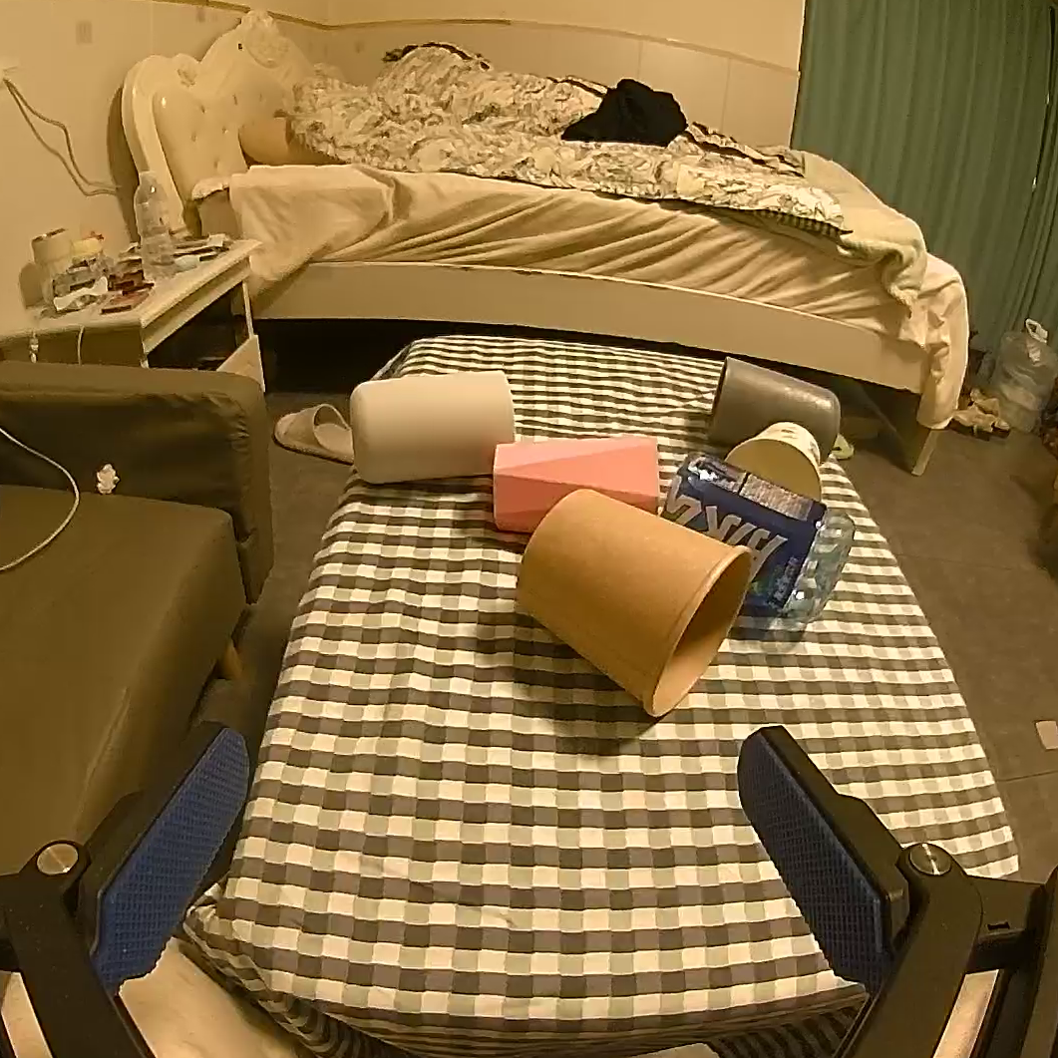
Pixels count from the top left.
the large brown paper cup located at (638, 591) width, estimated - 71 mm.
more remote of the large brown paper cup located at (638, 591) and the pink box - The pink box.
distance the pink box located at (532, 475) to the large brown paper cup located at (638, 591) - 120 mm.
